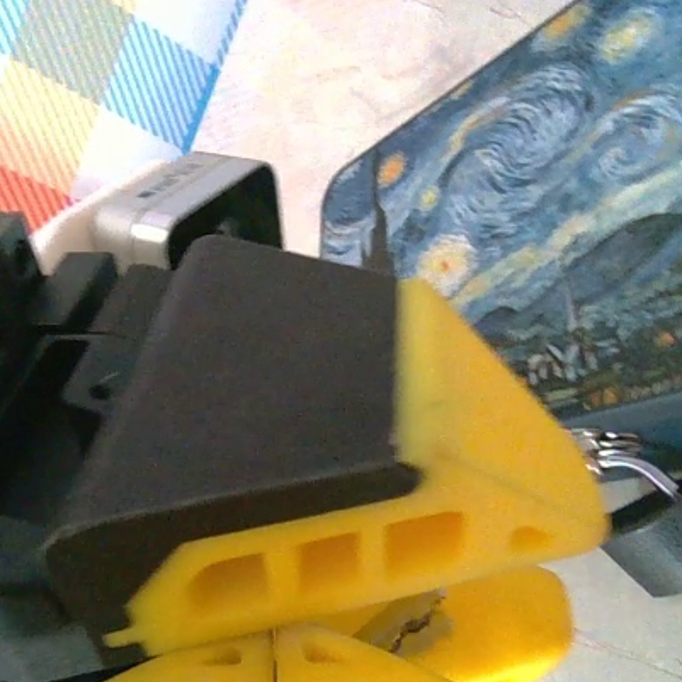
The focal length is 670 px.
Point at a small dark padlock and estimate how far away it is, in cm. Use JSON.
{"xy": [674, 541], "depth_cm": 18.7}
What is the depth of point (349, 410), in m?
0.073
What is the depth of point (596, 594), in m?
0.222
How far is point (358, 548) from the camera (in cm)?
7.2
